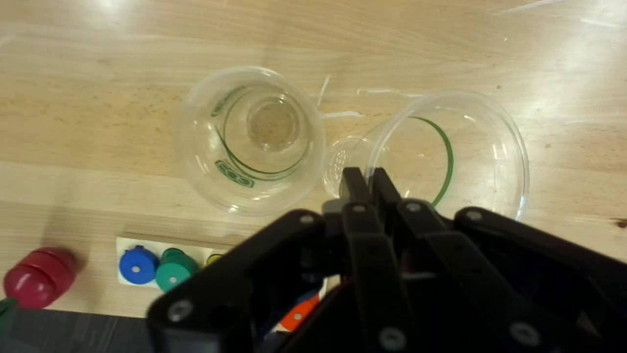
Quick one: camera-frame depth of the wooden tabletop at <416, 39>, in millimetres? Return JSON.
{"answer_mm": 309}
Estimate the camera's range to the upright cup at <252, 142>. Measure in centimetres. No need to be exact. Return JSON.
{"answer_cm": 34}
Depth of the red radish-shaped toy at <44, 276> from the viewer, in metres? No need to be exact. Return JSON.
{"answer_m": 0.34}
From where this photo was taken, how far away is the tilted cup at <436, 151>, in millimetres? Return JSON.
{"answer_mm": 344}
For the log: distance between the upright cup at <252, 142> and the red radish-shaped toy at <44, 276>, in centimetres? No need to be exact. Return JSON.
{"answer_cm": 23}
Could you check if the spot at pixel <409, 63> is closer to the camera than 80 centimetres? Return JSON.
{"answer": true}
